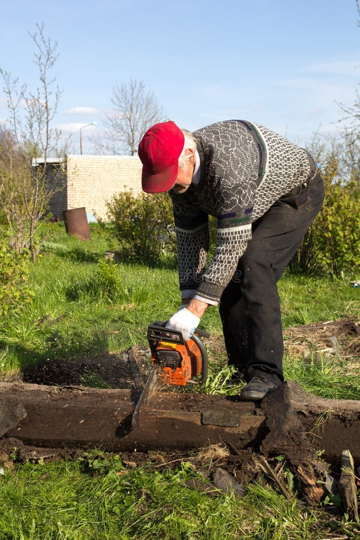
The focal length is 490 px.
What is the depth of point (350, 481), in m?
2.422
